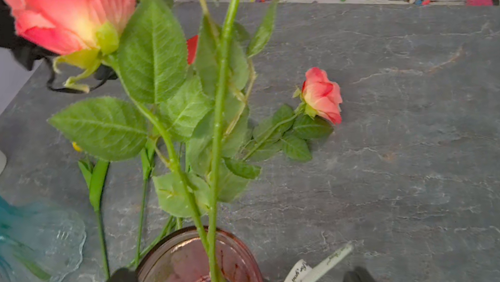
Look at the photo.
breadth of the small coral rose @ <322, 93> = 0.061 metres
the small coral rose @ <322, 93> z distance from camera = 0.482 metres
